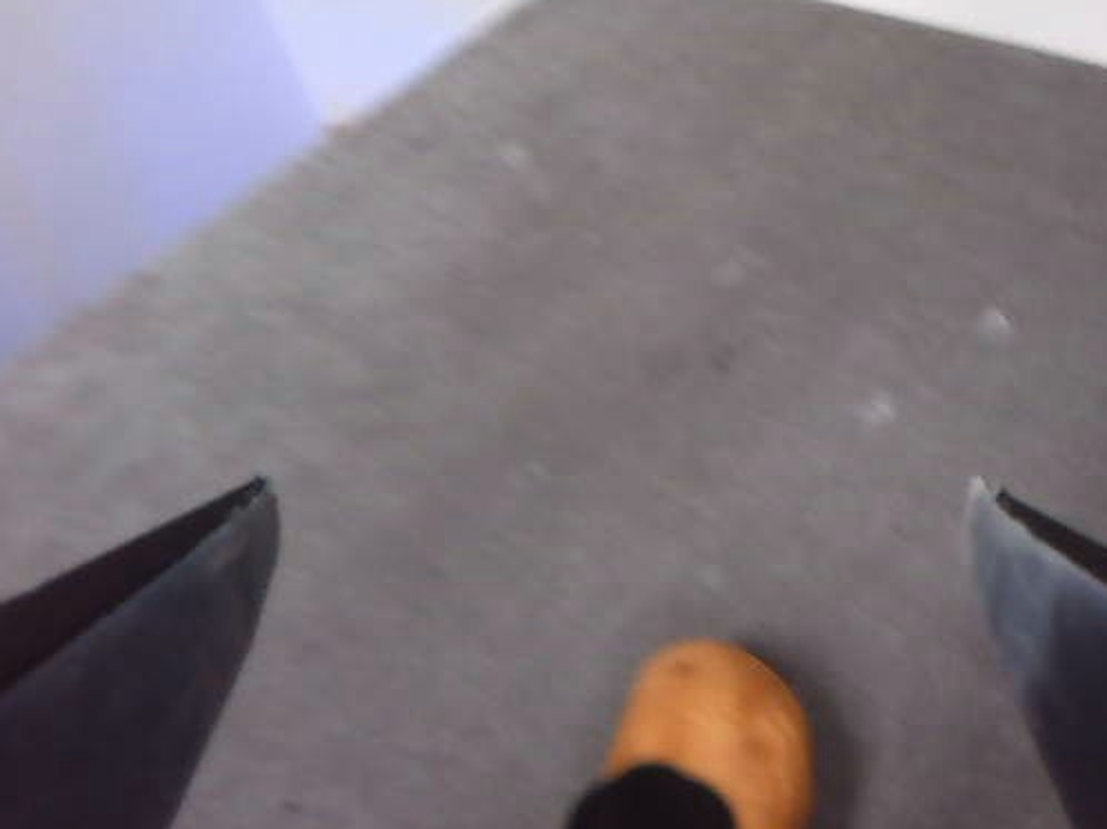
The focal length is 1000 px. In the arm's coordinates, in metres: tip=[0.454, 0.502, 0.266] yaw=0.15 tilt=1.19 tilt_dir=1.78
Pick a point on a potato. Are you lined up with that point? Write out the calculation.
Potato: pixel (716, 727)
Spot straight below the gripper: below the picture
Gap right in the picture ~ -0.005 m
Gap up in the picture ~ 0.053 m
Picture right, in the arm's axes = (cos(yaw), sin(yaw)) = (cos(0.15), sin(0.15)) = (0.989, 0.149)
Picture up, in the arm's axes = (-sin(yaw), cos(yaw)) = (-0.149, 0.989)
Move = gap right * picture right + gap up * picture up = -0.005 * (0.989, 0.149) + 0.053 * (-0.149, 0.989) = (-0.013, 0.052) m
New position = tip + move = (0.454, 0.502) + (-0.013, 0.052) = (0.441, 0.554) m
Distance to move = sqrt((-0.013)**2 + 0.052**2) = 0.054 m
Lined up (within 0.02 m)? 0.054 >= 0.02, so no
